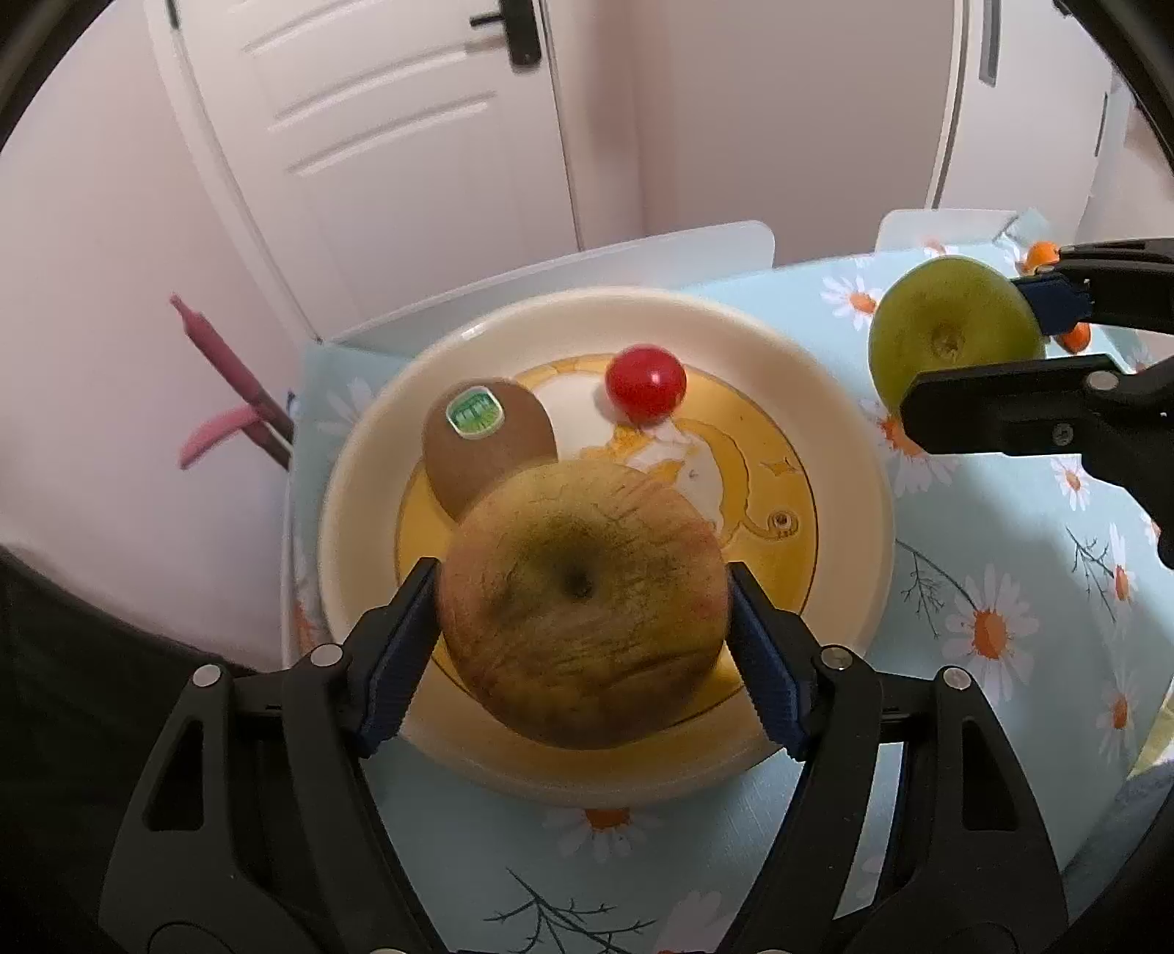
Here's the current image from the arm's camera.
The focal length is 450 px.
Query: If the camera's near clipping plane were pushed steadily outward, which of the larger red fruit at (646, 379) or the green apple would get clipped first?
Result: The green apple
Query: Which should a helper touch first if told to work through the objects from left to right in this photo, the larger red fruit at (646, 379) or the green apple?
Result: The larger red fruit
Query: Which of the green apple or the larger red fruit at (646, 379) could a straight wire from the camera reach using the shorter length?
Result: The green apple
